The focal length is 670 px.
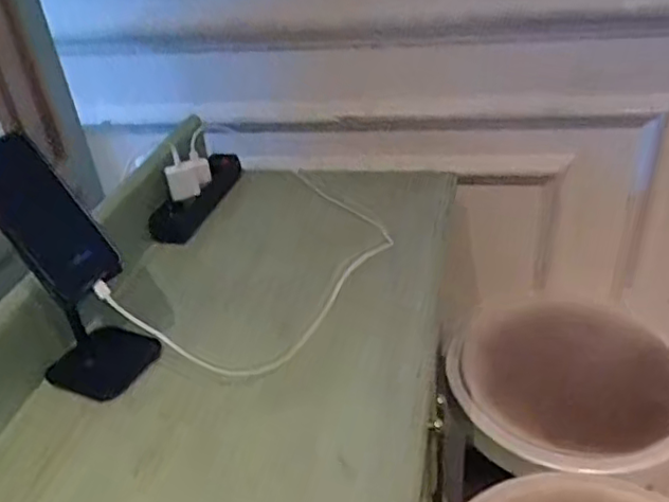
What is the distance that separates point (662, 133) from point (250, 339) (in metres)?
0.828

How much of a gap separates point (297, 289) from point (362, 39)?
1.368 feet

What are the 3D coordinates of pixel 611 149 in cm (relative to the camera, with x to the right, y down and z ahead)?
(47.6, -17.4, 113.6)

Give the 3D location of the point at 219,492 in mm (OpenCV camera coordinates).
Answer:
(-102, 215, 600)

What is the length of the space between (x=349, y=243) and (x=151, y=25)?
1.676 ft

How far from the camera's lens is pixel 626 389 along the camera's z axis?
1.095m

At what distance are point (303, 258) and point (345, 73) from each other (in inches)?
13.00

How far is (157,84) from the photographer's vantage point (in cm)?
120.3

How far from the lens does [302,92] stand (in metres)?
1.121

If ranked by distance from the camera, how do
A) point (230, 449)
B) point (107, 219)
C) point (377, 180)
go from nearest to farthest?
1. point (230, 449)
2. point (107, 219)
3. point (377, 180)

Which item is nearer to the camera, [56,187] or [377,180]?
[56,187]

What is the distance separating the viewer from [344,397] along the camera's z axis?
656 mm

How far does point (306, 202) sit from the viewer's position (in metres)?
0.986

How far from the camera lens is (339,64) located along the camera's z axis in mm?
1063

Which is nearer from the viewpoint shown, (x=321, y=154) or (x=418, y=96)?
(x=418, y=96)

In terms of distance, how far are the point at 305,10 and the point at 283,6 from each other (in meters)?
0.049

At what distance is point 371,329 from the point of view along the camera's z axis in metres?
0.764

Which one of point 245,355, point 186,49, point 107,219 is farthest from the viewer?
point 186,49

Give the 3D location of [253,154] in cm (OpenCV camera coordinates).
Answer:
(-14.2, -17.1, 118.8)

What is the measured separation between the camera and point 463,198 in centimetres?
118.5

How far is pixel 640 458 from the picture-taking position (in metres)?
0.903

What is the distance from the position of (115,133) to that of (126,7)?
0.212m
